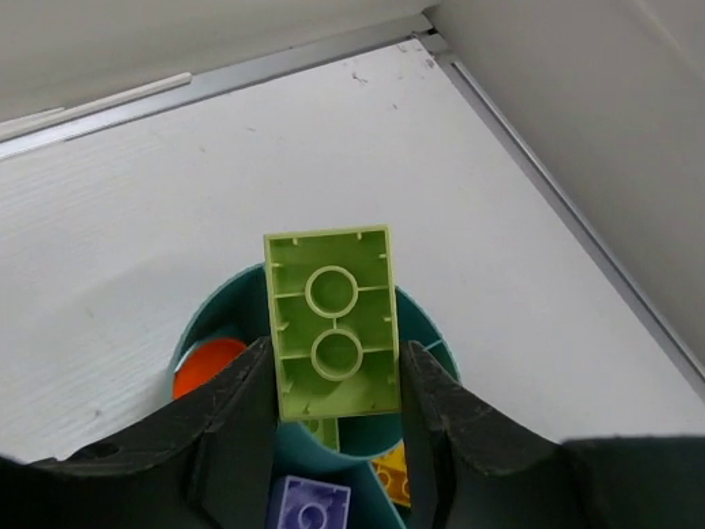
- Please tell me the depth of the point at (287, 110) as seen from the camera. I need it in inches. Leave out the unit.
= 17.4
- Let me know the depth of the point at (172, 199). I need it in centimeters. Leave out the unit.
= 36.2
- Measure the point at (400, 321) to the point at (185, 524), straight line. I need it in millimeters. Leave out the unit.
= 227
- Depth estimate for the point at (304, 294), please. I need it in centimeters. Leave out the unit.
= 13.6
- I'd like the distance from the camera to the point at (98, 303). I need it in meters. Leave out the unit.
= 0.311
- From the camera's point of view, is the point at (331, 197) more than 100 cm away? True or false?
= False.
